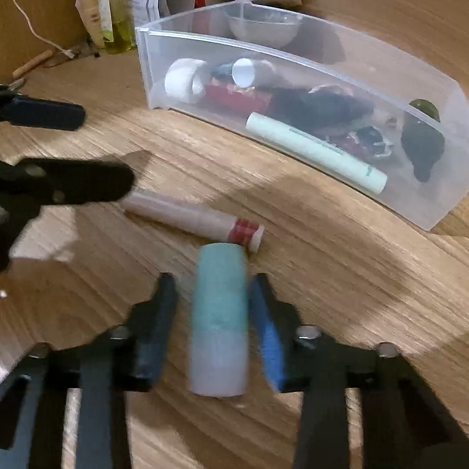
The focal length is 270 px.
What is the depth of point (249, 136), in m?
0.193
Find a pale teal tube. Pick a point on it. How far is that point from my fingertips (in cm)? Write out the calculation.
Where the fingertips would meet: at (212, 289), depth ≈ 12.9 cm
Pale teal tube: at (219, 355), depth ≈ 9.7 cm
Forward = object depth − fingertip depth = 9.7 − 12.9 = -3.2 cm
Right of the fingertips ≈ 0.2 cm
Down from the fingertips ≈ 1.9 cm
Distance = √(forward² + right² + down²) = √((-3.2)² + 0.2² + 1.9²) = 3.7 cm
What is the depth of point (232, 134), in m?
0.200
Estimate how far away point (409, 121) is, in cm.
10.6
